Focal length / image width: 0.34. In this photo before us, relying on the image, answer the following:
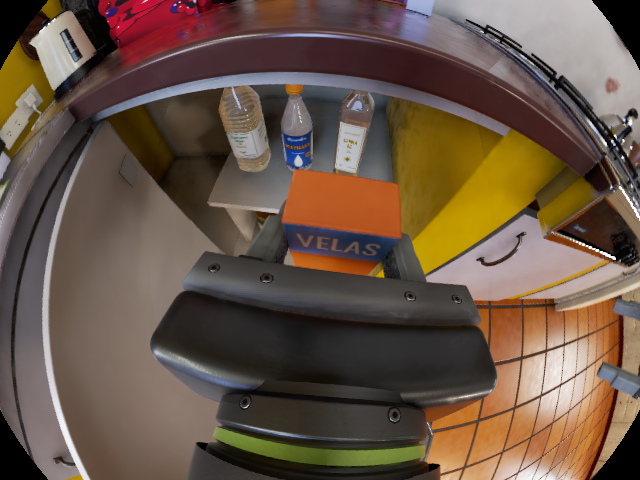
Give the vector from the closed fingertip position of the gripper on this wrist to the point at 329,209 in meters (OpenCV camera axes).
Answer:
(-0.010, 0.003, -0.056)

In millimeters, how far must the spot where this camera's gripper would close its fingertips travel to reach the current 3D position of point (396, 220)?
63

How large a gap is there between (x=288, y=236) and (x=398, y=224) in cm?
5.8

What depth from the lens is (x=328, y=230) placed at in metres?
0.104

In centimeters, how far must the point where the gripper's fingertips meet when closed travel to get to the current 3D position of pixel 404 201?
31.7

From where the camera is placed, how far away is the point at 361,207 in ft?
0.352

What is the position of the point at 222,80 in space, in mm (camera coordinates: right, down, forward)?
(-80, -131, 133)

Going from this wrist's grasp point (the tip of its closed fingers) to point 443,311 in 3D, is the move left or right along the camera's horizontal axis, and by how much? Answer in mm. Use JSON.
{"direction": "right", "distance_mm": 29}

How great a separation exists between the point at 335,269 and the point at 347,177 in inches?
2.95

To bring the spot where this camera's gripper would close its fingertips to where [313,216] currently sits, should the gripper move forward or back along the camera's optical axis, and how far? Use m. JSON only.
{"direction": "back", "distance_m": 0.058}

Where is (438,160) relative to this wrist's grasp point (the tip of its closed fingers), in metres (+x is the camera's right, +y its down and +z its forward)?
(0.163, -0.101, 0.116)

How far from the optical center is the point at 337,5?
140 mm

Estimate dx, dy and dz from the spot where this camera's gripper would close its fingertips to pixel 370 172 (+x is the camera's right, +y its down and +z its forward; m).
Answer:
(0.115, -0.155, 0.368)

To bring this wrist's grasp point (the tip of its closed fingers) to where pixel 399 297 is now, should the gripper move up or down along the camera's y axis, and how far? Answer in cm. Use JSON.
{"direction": "down", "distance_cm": 3.8}

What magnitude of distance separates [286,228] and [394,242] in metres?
0.055

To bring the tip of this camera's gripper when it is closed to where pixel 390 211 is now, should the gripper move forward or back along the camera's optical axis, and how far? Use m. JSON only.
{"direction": "back", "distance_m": 0.055}

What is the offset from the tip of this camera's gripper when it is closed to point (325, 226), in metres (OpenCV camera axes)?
(-0.012, 0.012, -0.059)

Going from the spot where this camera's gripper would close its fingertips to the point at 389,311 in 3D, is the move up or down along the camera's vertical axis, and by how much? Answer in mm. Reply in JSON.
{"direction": "down", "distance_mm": 41}

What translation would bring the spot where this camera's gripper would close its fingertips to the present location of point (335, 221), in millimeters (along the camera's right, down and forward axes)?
(-7, 9, -59)

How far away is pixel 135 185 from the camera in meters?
0.230
